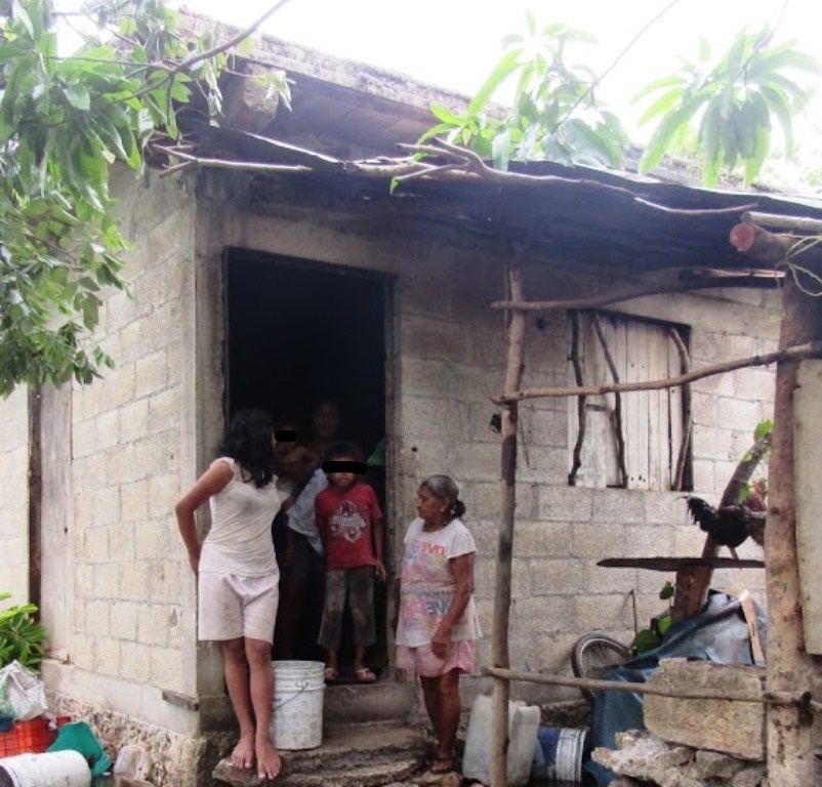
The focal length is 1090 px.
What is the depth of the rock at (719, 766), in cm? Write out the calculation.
Endpoints: (693, 763), (744, 766)
Actual span ≈ 22.8 cm
Apparent span = √((744 - 693)² + (766 - 763)²) = 51 px
Depth = focal length · actual span / apparent span = 1090 · 22.8 / 51 = 487.3 cm
